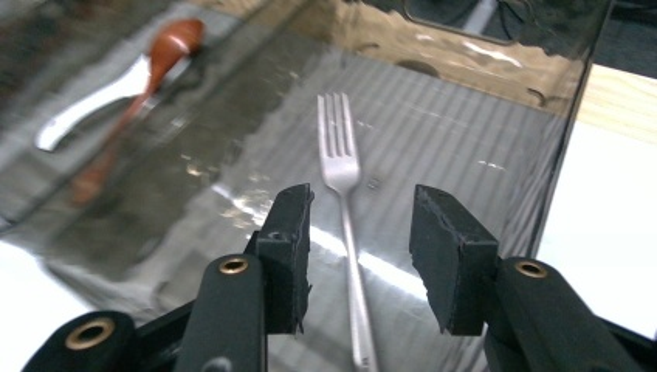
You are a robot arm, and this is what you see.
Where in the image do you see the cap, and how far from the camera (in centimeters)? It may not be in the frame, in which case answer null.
null
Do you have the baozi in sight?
Nope
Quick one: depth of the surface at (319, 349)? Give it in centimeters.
16.8cm
